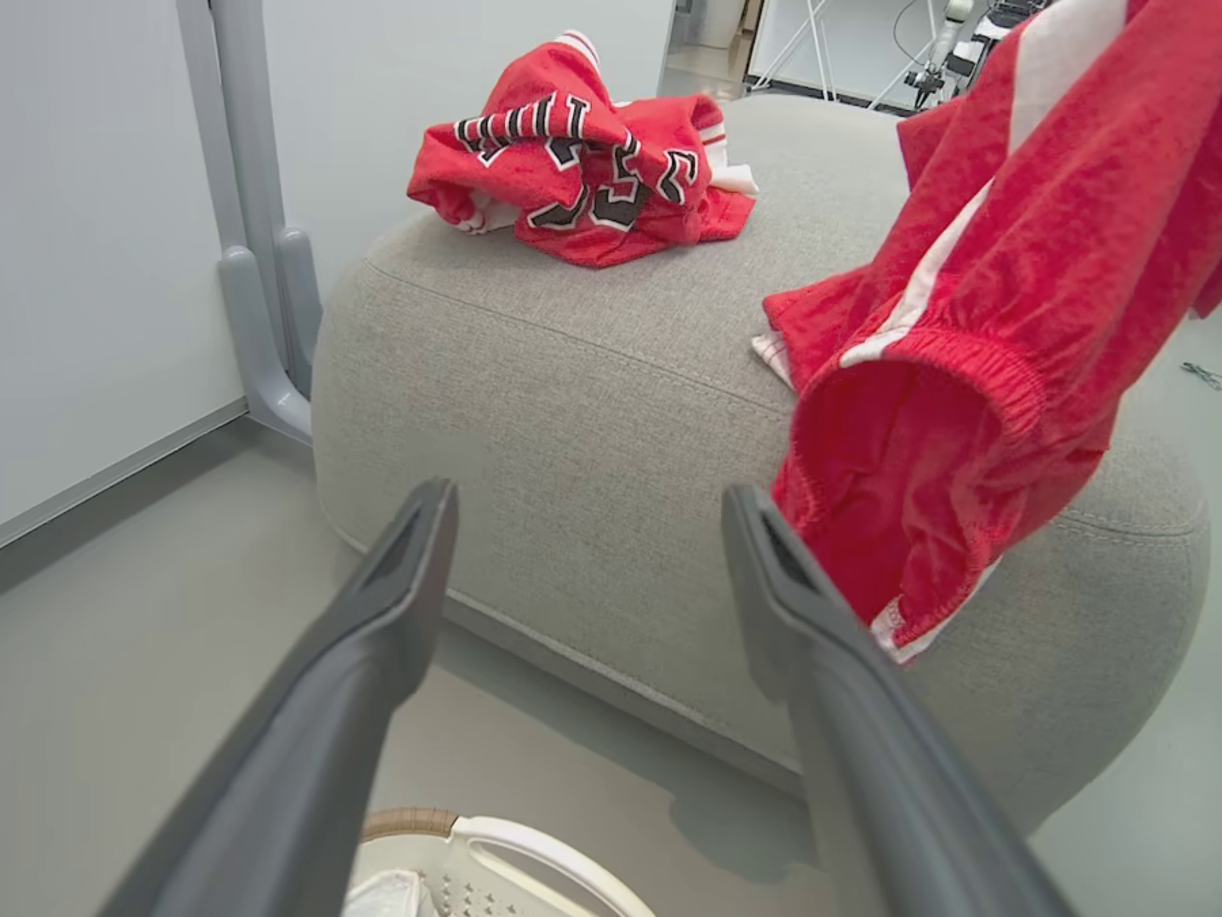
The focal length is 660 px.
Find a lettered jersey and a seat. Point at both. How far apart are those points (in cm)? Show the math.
Lettered jersey: at (577, 170), depth ~ 35.3 cm
Seat: at (583, 394), depth ~ 34.8 cm
Offset across the image ~ 12.1 cm
Depth offset = 35.3 - 34.8 = 0.5 cm
Total distance = sqrt(offset across the image**2 + depth offset**2) = sqrt(12.1**2 + 0.5**2) = 12.1 cm
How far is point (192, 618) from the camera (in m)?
0.529
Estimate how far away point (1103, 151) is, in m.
0.191
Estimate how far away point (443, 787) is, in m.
0.450
